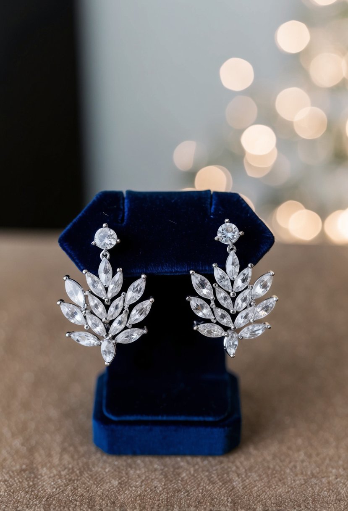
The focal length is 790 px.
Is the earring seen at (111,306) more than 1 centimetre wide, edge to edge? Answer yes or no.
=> Yes.
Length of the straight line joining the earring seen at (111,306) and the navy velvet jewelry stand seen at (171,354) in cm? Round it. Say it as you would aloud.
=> Three centimetres.
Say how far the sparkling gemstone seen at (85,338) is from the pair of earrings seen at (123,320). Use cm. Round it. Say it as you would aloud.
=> One centimetre.
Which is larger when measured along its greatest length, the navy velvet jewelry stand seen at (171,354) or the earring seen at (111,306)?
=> The navy velvet jewelry stand.
